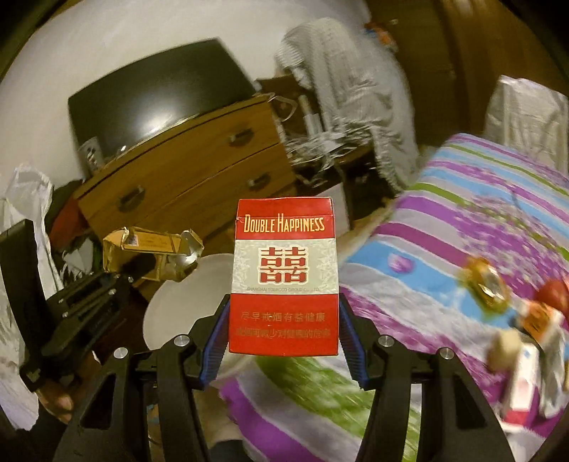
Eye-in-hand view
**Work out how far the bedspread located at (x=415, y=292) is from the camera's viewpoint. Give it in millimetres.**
283 millimetres

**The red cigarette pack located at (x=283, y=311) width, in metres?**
0.053 metres

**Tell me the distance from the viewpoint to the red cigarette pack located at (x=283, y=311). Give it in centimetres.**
10.2 centimetres

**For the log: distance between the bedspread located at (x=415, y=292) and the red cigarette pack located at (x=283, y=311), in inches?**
10.7 inches

